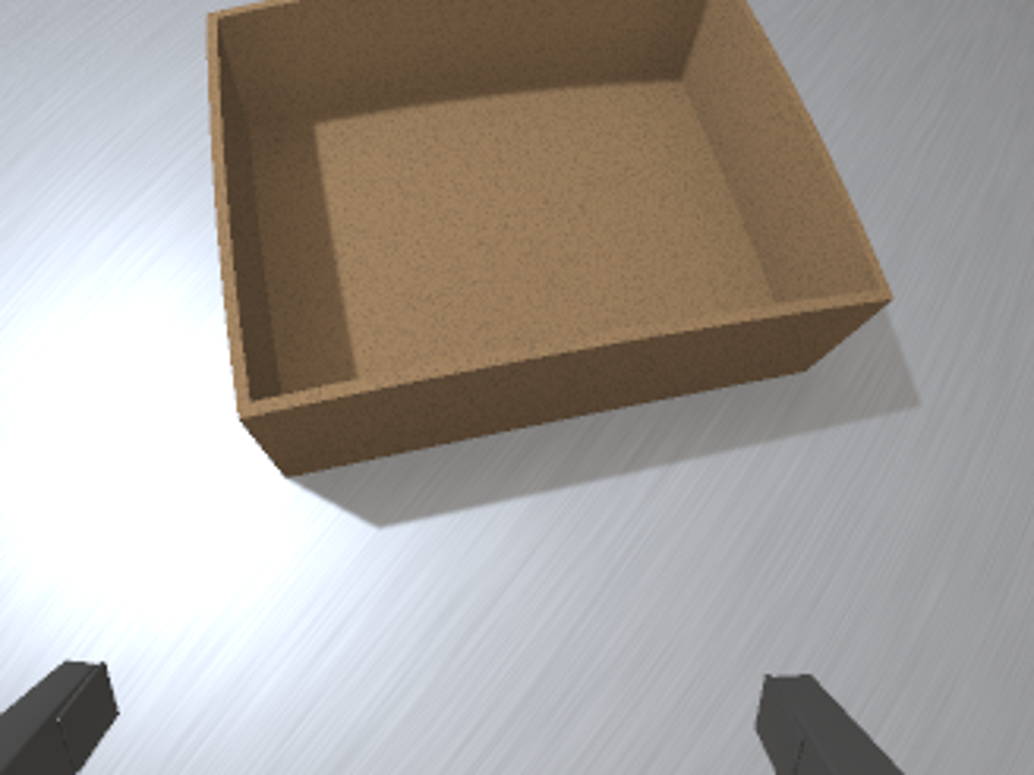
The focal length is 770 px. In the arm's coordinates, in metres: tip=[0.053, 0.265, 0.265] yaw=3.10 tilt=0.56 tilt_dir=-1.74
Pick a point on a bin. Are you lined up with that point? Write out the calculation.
Bin: pixel (515, 206)
Going straight down, the gripper lands at: (431, 674)
Error right in the image: about 0.037 m
Error up in the image: about 0.229 m
Image right, in the arm's axes = (cos(yaw), sin(yaw)) = (cos(3.10), sin(3.10)) = (-0.999, 0.042)
Image up, in the arm's axes = (-sin(yaw), cos(yaw)) = (-0.042, -0.999)
Move = error right * image right + error up * image up = 0.037 * (-0.999, 0.042) + 0.229 * (-0.042, -0.999) = (-0.047, -0.227) m
Target = tip + move = (0.053, 0.265) + (-0.047, -0.227) = (0.006, 0.038) m
Length of the move = sqrt((-0.047)^2 + (-0.227)^2) = 0.232 m
Lined up (within 0.02 m)? 0.232 >= 0.02, so no
